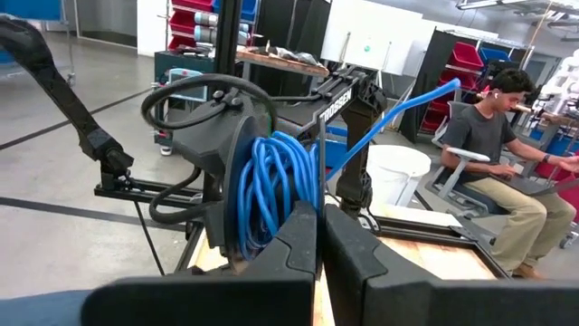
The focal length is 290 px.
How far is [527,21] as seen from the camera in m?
4.75

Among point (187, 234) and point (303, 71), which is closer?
point (187, 234)

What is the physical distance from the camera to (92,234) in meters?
1.60

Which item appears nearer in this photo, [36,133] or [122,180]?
[122,180]

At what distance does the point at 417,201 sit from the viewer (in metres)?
2.72

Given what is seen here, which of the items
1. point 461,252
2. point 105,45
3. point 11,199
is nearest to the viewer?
point 461,252

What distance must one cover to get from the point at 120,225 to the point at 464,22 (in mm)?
5748

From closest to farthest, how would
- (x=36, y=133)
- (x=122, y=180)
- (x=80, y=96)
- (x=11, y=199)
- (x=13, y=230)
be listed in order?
(x=122, y=180) → (x=13, y=230) → (x=11, y=199) → (x=36, y=133) → (x=80, y=96)

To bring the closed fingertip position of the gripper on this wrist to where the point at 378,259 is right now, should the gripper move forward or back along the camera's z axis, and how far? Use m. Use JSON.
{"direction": "back", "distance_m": 0.046}

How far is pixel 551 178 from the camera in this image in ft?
8.96

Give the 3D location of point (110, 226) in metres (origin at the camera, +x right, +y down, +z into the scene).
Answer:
(-1.040, 0.359, 1.677)

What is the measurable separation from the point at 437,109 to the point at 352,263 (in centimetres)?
479.3

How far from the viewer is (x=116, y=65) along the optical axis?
508.9 centimetres

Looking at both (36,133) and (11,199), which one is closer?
(11,199)

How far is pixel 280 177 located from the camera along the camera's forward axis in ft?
0.39

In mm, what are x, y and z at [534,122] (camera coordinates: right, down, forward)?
(2445, -421, 2907)

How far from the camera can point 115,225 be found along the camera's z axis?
1.69m

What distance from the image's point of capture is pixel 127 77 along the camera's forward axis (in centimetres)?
464.5

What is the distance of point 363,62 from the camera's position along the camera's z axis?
4600 mm

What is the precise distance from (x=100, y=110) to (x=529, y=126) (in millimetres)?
4531

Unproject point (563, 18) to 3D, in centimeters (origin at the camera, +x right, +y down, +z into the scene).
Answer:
(430.3, -230.6, 459.4)

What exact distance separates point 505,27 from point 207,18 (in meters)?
5.09

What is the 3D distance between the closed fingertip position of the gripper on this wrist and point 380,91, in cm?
49.8

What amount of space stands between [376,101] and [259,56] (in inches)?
76.22

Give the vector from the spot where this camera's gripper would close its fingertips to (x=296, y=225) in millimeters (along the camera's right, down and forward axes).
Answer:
(-9, -1, -27)

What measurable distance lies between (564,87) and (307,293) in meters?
3.81

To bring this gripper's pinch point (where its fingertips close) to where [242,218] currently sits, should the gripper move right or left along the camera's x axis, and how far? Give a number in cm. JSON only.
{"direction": "left", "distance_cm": 3.0}
